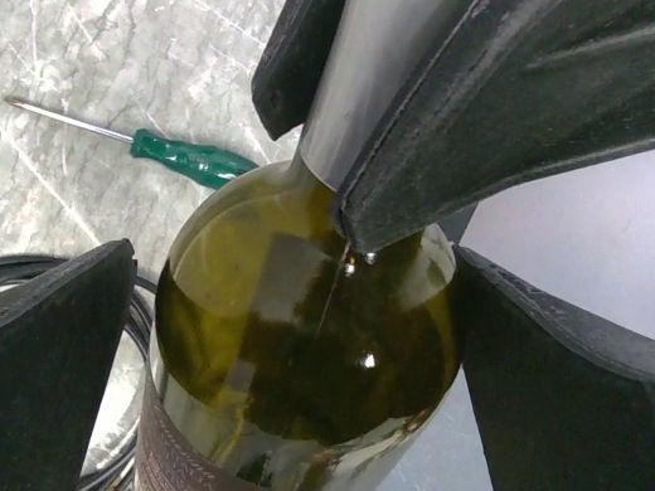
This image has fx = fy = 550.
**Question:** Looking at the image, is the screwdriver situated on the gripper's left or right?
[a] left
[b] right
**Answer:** a

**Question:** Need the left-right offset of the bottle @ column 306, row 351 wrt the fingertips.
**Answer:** right: 0.2 inches

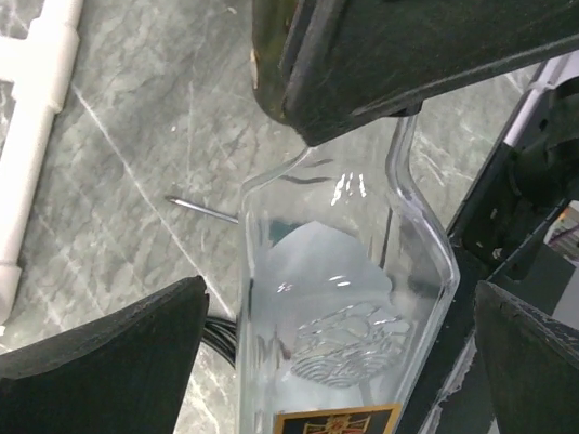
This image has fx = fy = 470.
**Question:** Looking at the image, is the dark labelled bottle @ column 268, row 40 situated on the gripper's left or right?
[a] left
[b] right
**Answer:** a

